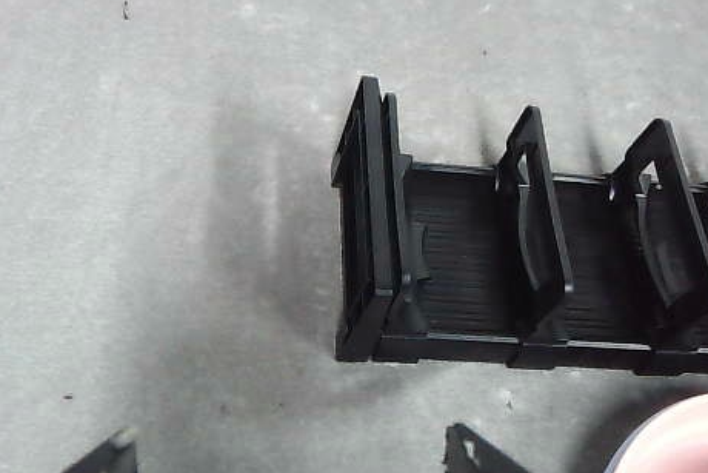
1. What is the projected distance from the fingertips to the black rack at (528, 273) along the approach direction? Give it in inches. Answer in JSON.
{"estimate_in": 8.9}
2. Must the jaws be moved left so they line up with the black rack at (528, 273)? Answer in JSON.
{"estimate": false}
